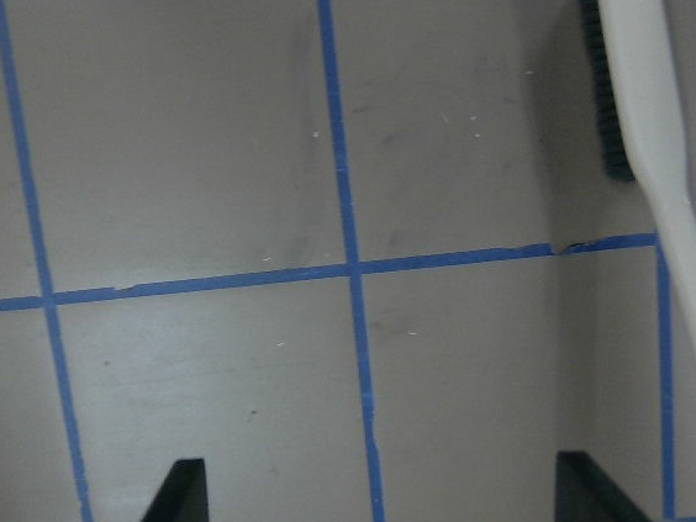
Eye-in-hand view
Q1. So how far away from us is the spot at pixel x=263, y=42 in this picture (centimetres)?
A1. The camera is 42.4 cm from the spot at pixel x=263, y=42.

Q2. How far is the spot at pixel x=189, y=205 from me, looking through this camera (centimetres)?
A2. Depth: 44.1 cm.

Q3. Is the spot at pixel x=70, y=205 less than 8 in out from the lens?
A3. No

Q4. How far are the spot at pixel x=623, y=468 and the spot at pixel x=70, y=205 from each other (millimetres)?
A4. About 491 mm.

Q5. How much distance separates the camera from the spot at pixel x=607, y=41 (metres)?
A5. 0.382 m or so.

